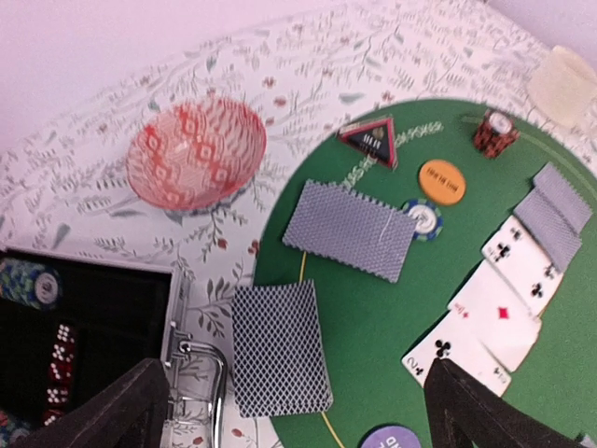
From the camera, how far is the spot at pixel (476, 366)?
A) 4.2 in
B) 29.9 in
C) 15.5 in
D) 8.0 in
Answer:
D
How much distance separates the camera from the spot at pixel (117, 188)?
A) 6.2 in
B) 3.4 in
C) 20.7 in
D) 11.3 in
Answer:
D
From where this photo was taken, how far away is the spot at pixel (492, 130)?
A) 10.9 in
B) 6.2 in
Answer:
A
